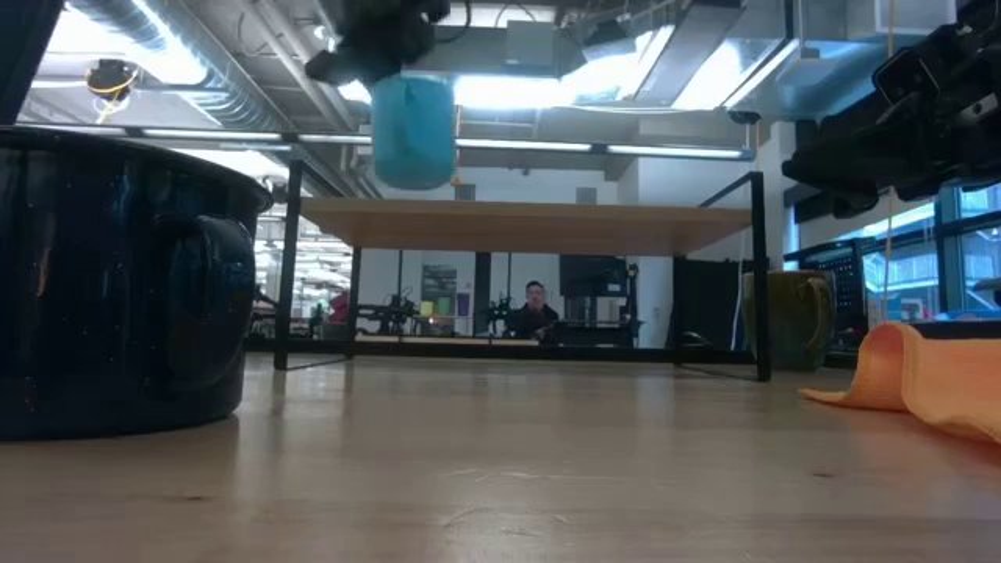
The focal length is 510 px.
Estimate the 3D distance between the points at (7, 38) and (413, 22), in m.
0.35
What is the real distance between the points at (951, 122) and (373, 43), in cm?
47.7
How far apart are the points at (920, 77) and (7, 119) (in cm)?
70.1
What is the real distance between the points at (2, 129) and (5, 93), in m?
0.03
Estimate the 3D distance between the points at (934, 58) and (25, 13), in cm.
68.5
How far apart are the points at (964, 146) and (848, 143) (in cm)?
7.2
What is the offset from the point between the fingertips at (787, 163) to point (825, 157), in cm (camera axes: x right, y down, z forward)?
1.7, 0.0, -1.8
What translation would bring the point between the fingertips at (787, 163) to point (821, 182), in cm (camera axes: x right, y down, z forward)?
3.0, 1.3, 0.6
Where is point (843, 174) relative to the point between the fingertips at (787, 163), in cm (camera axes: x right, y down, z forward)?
2.9, 1.2, -2.0
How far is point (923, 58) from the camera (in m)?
0.36
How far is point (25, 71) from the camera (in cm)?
41.2
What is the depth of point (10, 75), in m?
0.40
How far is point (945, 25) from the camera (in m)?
0.35
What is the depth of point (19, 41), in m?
0.40
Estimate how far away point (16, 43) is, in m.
0.40
